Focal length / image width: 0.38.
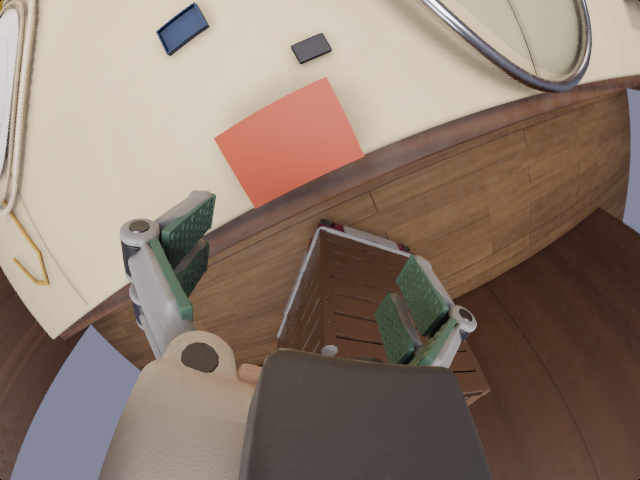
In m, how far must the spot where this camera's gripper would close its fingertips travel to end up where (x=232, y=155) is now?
0.16

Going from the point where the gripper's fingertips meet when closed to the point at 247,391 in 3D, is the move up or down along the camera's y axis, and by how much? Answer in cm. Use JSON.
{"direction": "down", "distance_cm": 1.6}

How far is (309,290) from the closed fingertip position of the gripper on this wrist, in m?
0.72

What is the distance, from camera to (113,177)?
268 millimetres

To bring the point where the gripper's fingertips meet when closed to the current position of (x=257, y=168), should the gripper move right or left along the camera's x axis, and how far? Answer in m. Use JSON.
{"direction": "left", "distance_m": 0.057}

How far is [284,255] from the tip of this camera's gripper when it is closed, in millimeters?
1121

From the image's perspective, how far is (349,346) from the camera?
1.651 ft

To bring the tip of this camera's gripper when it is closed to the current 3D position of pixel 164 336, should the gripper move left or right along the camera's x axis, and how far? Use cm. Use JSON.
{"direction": "left", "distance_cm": 3.0}

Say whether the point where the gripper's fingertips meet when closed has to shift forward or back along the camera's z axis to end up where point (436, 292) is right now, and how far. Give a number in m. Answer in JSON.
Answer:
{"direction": "back", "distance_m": 0.032}

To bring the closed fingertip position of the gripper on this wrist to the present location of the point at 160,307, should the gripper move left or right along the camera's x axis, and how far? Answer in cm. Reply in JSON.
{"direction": "left", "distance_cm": 3.4}

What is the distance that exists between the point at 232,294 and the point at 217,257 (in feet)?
0.88

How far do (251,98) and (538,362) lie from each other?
1558 millimetres

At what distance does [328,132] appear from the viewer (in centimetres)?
22.1

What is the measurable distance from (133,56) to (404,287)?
1.359 ft

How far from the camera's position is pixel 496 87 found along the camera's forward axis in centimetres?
21.9

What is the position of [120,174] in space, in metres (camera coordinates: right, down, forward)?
(-0.303, -0.099, 0.267)

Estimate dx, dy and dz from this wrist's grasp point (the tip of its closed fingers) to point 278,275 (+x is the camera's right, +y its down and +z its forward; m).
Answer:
(-0.220, 0.182, 1.166)

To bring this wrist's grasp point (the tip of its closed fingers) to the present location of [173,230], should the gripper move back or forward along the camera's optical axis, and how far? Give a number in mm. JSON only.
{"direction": "back", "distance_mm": 58}

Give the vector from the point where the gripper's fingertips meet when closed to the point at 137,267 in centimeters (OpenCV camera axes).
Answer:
(-5.0, -0.4, -7.4)

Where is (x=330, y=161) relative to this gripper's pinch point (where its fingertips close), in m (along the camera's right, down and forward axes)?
(0.019, -0.093, 0.100)
